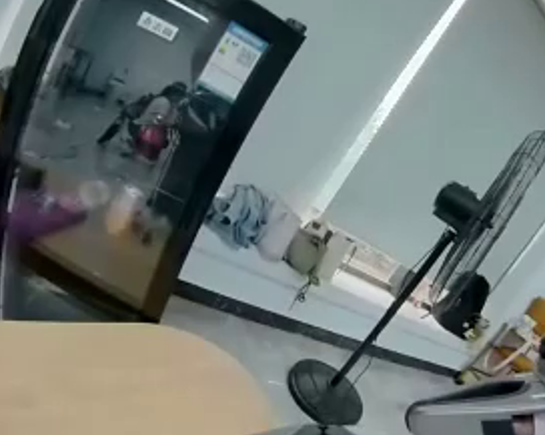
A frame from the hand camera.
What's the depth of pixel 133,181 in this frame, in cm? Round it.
52cm
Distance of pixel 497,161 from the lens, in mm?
1687mm
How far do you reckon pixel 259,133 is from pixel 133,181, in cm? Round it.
104cm
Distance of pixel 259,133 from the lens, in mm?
1494mm
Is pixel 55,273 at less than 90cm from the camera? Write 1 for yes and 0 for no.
1
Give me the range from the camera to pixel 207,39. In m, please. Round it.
0.45m
